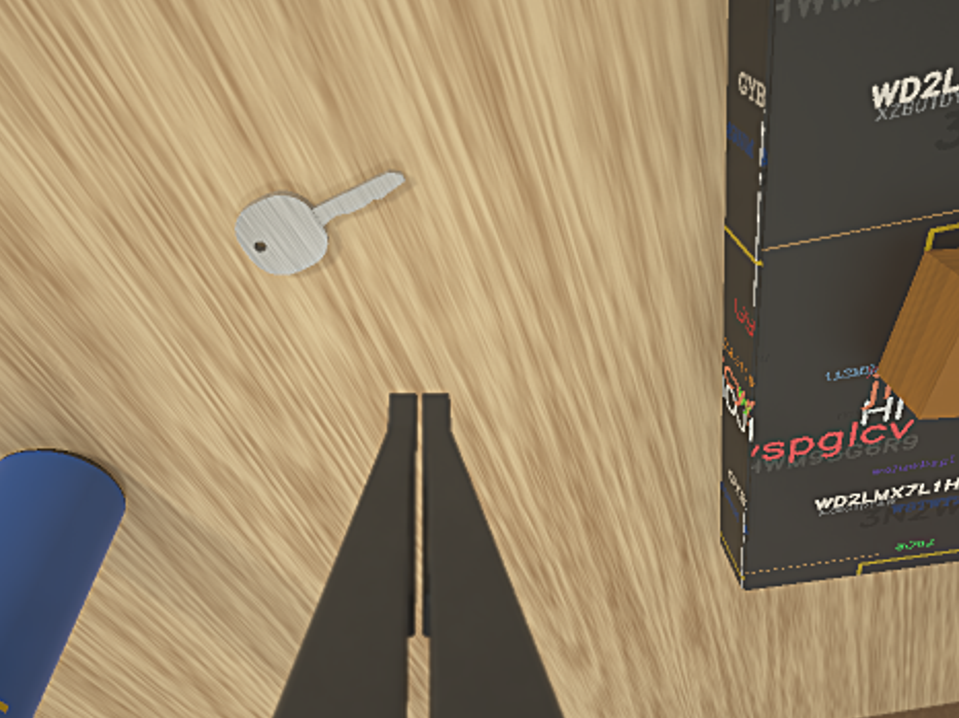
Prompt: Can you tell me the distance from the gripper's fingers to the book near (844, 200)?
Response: 0.132m

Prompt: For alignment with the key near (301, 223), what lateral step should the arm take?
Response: 0.036m to the left

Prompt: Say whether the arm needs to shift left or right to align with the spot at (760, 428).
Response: right

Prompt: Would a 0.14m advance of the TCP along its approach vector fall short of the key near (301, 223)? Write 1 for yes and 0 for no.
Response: 0

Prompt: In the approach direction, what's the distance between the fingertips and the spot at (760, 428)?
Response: 0.067m

